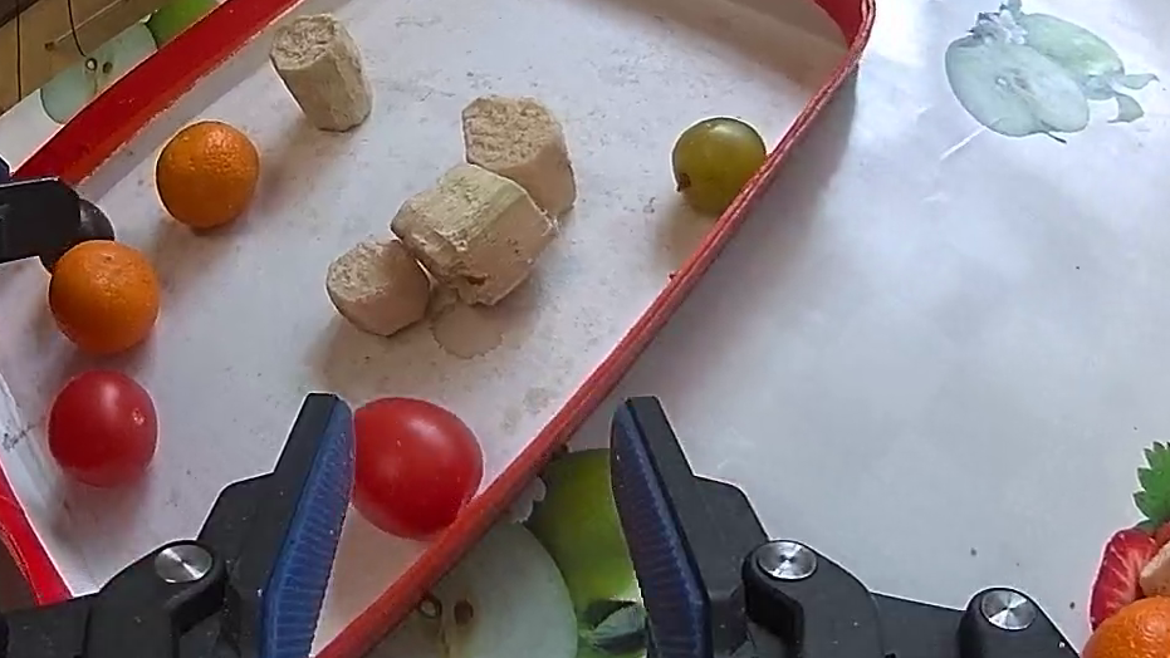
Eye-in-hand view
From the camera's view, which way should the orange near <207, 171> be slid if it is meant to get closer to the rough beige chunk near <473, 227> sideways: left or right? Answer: right
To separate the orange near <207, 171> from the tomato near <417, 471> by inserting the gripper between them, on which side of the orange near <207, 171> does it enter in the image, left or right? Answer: right
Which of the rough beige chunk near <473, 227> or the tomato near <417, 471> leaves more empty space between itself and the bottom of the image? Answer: the rough beige chunk
